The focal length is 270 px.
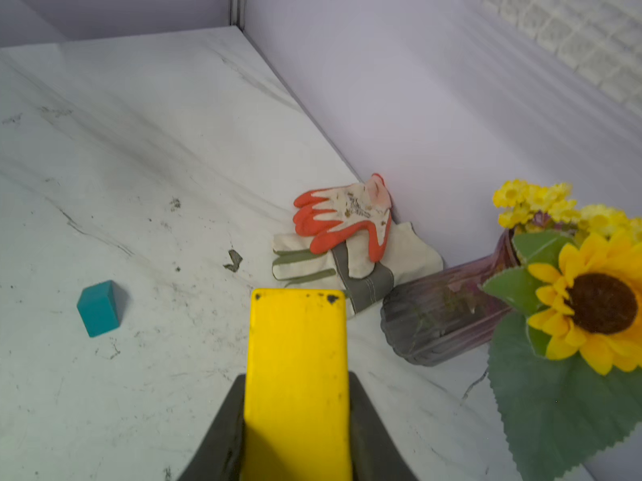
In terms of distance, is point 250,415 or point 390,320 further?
point 390,320

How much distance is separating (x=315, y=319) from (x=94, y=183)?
43.4cm

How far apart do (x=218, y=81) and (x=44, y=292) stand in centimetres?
44.9

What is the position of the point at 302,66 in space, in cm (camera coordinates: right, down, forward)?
(-4.0, -34.0, 55.3)

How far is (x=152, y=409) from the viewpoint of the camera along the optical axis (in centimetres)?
27.3

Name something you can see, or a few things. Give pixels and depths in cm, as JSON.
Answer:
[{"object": "yellow bar", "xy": [297, 366], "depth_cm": 7.8}]

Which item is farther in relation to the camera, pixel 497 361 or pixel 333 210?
pixel 333 210

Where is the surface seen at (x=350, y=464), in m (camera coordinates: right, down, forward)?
(0.007, 0.055, 0.074)

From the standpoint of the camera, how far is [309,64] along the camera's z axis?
1.768ft

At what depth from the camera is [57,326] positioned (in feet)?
0.90

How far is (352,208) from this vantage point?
1.457 feet

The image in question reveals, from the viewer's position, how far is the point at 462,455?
1.169ft

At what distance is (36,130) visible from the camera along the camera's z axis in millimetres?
360

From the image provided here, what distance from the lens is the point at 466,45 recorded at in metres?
0.34

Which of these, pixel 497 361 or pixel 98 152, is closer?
pixel 497 361

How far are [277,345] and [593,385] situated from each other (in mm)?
208

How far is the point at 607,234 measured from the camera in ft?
0.60

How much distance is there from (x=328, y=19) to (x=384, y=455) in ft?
1.88
